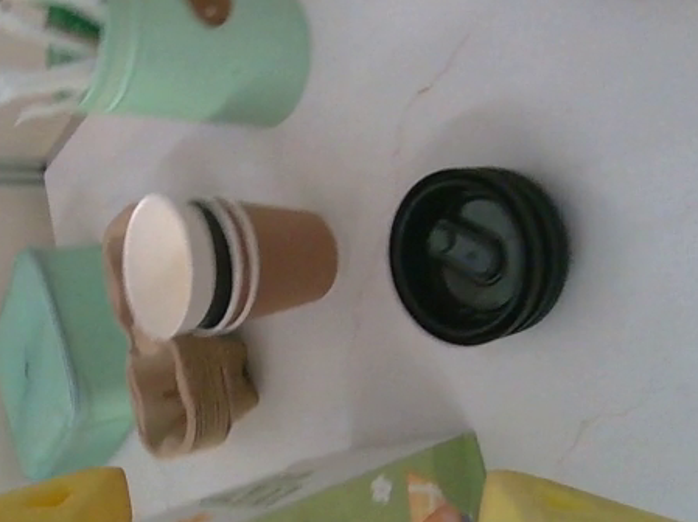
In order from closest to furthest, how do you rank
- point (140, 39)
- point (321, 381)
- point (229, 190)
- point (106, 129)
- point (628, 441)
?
1. point (628, 441)
2. point (140, 39)
3. point (321, 381)
4. point (229, 190)
5. point (106, 129)

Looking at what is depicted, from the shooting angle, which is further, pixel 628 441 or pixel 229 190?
pixel 229 190

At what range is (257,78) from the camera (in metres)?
0.426

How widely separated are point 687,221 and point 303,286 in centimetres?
22.0

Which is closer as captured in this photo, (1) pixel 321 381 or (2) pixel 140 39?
(2) pixel 140 39

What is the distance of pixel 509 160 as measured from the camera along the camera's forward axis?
0.343 meters

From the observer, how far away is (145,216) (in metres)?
0.371

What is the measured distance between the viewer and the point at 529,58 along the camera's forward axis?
332 mm

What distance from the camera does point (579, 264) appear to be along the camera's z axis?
31.8 cm

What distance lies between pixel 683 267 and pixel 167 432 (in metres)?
0.407

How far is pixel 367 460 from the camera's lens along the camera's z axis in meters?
0.336

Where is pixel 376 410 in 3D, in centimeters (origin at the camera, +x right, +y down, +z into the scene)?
(1.9, 10.4, 42.2)

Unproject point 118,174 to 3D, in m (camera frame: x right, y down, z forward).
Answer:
(-0.267, -0.100, 0.690)

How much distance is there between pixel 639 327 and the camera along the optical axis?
29.9 cm

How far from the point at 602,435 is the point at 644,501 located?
3.4 centimetres

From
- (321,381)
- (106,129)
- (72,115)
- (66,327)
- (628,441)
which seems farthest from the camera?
(72,115)

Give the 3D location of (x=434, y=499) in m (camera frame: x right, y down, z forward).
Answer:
(0.046, 0.129, 0.331)

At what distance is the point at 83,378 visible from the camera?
2.002 feet

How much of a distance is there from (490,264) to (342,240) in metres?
0.144

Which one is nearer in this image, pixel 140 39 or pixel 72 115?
pixel 140 39

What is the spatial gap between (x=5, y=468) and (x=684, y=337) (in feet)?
2.694

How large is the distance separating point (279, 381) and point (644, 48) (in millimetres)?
342

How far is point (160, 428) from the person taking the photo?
1.678 ft
